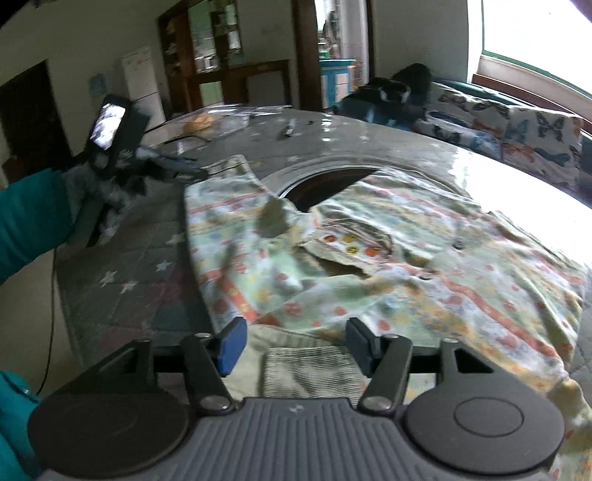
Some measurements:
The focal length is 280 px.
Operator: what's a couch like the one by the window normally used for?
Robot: sitting or lounging
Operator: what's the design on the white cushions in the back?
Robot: they have a butterfly print on them.
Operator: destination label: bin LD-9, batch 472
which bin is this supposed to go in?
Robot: it should go in bin LD-9.
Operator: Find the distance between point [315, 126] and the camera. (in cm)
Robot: 58.3cm
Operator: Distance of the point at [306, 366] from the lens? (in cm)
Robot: 17.3cm
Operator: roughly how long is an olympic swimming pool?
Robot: 50 meters
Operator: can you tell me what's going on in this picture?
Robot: a pale garment with a colorful print is spread out on a table in front of a black gripper, with another gripper and a teal sleeve at the left and a couch by a window behind.
